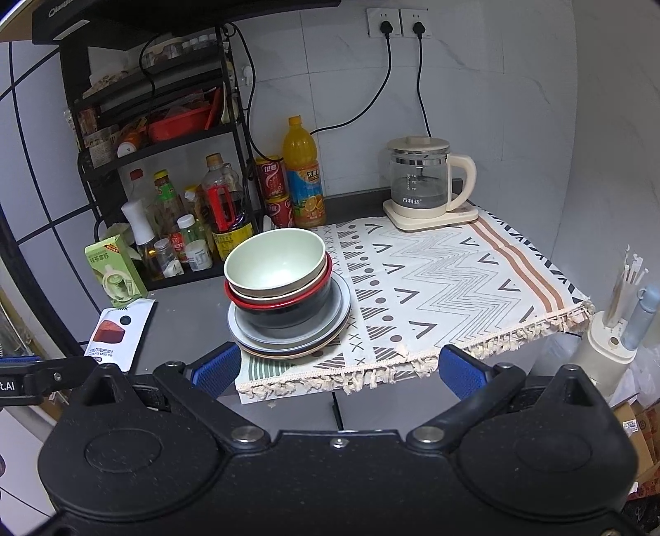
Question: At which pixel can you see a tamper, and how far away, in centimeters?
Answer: I don't see any tamper in this image.

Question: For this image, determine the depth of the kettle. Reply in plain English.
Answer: The kettle lies at roughly 66.6 centimetres from the camera.

